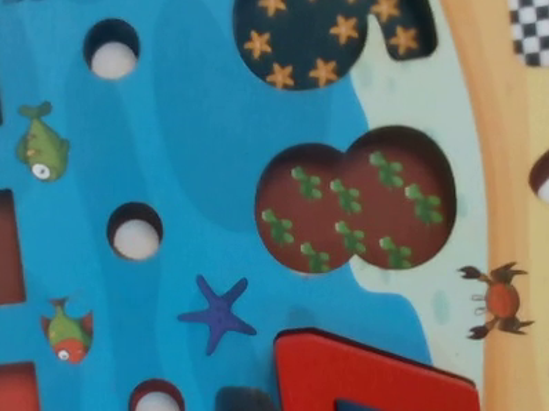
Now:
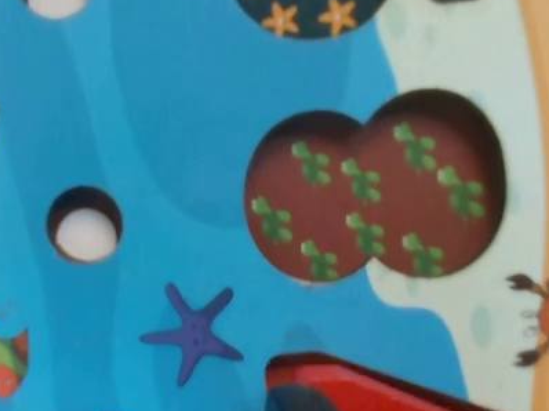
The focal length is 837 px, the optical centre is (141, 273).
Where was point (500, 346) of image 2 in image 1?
[455, 323]
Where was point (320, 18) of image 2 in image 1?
[310, 74]
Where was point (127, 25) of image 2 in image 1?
[165, 83]
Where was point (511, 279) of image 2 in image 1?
[462, 270]
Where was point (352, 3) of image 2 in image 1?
[334, 62]
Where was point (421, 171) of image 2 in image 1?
[392, 188]
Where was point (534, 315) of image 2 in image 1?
[482, 298]
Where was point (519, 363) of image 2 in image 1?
[472, 336]
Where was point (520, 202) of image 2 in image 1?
[467, 210]
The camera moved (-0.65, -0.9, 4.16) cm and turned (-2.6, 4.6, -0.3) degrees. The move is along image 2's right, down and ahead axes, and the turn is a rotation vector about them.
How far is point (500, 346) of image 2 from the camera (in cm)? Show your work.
Same point in image 1: (455, 323)
Lens distortion: small
Corrected for the turn = (455, 323) rotated by (2.6, -4.6, 0.3) degrees = (380, 286)
Disparity in x = 380 - 500 = -120 px
Pixels from centre = 380 - 141 = 239 px
Depth = (focal length * move right - pixels from centre * move ahead) / disparity = (837 * (-0.65) - 239 * 4.16) / (-120) = (-544.05 - 994.24) / (-120) = -1538.29 / (-120) = 12.8 cm
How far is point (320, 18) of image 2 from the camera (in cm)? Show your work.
Same point in image 1: (310, 74)
Lens distortion: small
Corrected for the turn = (310, 74) rotated by (2.6, -4.6, 0.3) degrees = (244, 37)
Disparity in x = 244 - 320 = -76 px
Pixels from centre = 244 - 141 = 103 px
Depth = (focal length * move right - pixels from centre * move ahead) / disparity = (837 * (-0.65) - 103 * 4.16) / (-76) = (-544.05 - 428.48) / (-76) = -972.53 / (-76) = 12.8 cm
